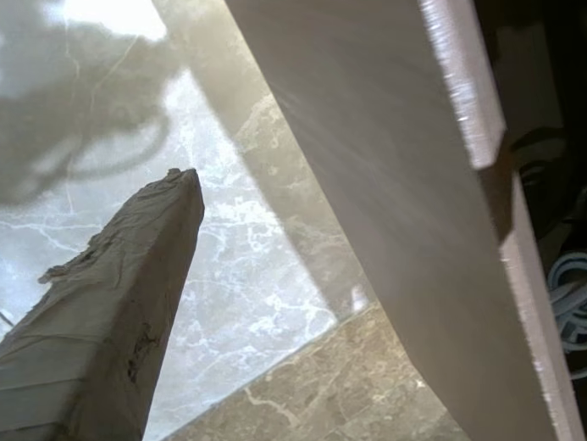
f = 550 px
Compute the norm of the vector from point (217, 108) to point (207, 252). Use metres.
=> 0.17 metres
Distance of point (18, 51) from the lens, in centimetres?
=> 54 centimetres
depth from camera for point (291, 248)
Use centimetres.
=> 71 centimetres
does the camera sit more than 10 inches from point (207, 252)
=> Yes
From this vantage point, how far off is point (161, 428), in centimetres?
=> 75 centimetres
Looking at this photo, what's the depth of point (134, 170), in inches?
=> 24 inches
